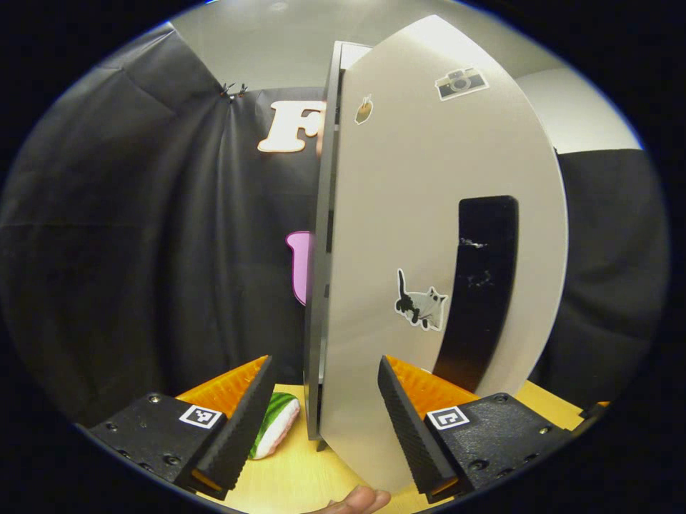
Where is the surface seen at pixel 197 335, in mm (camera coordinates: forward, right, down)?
(657, -523, 326)

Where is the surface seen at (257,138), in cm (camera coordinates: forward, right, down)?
(76.5, -33.9, -55.5)

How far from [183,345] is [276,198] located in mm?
705

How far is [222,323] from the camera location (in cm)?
76.1

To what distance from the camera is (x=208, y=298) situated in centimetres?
71.2

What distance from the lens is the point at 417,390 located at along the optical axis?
0.09 metres

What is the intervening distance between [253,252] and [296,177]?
1.141 feet

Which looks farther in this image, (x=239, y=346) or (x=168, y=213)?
(x=239, y=346)

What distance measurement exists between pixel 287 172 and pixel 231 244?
368 millimetres

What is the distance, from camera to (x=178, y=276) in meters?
0.62

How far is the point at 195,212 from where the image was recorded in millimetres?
673

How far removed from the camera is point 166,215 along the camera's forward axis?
0.54m

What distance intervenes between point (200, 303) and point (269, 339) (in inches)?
12.08

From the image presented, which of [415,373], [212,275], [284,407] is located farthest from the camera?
[212,275]

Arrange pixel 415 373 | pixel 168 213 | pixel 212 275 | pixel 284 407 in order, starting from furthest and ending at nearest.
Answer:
pixel 212 275, pixel 168 213, pixel 284 407, pixel 415 373

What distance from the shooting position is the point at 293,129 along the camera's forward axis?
29.91 inches

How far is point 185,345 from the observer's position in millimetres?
608

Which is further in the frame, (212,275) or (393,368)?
(212,275)

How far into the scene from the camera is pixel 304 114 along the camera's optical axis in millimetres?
763

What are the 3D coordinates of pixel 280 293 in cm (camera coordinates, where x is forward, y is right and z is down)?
(79.1, -22.5, 14.8)

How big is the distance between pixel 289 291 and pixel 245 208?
1.269 feet

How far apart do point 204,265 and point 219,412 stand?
2.592ft
